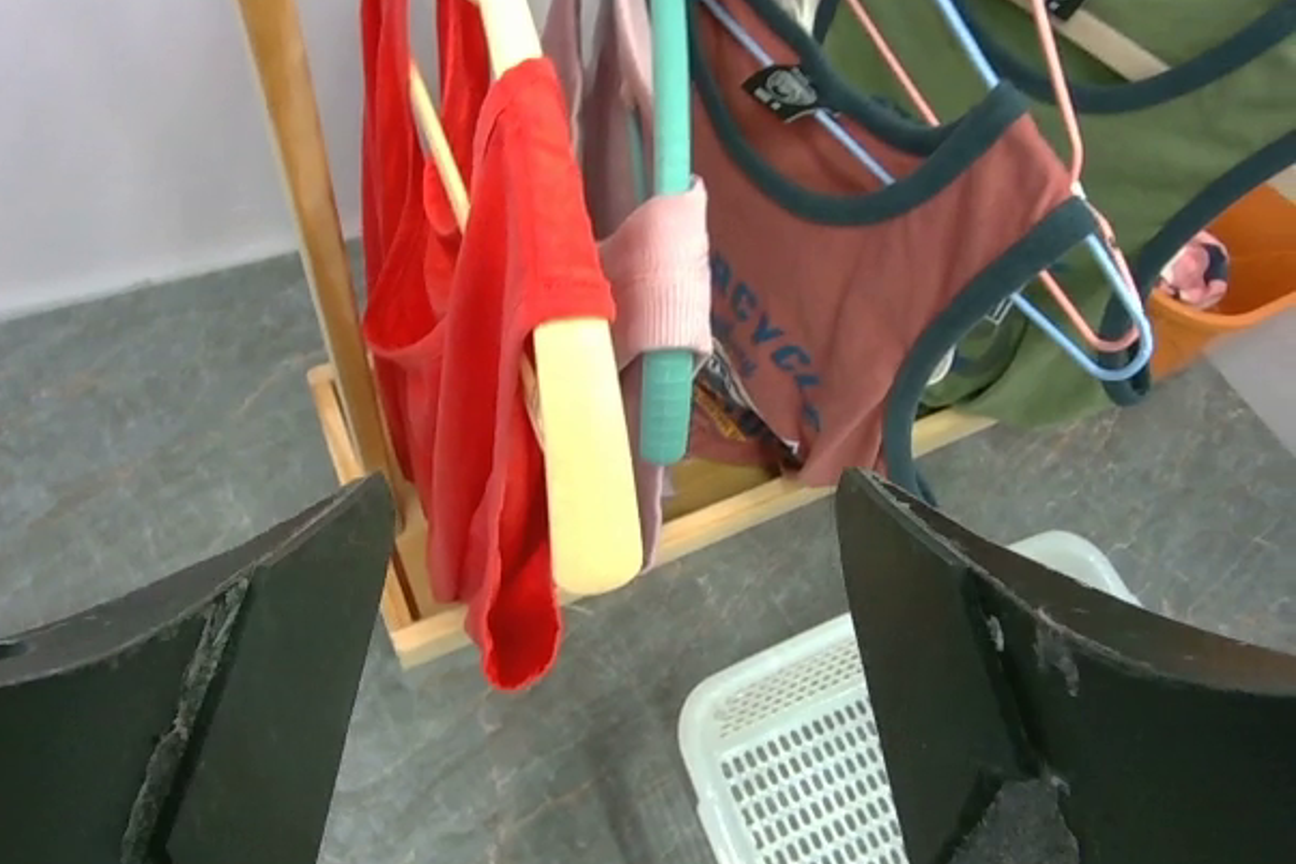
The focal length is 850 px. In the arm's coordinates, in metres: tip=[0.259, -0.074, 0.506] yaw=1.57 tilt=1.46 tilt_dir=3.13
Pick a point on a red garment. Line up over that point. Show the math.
Red garment: at (458, 304)
Where the gripper would land: (531, 818)
Error right in the image ~ -0.041 m
Error up in the image ~ 0.107 m
Image right, in the arm's axes = (cos(yaw), sin(yaw)) = (cos(1.57), sin(1.57)) = (0.001, 1.000)
Image up, in the arm's axes = (-sin(yaw), cos(yaw)) = (-1.000, 0.001)
Move = error right * image right + error up * image up = -0.041 * (0.001, 1.000) + 0.107 * (-1.000, 0.001) = (-0.107, -0.041) m
New position = tip + move = (0.259, -0.074) + (-0.107, -0.041) = (0.152, -0.115) m
Length of the move = sqrt((-0.107)**2 + (-0.041)**2) = 0.115 m
Lined up before the move (within 0.02 m)? 0.115 >= 0.02, so no
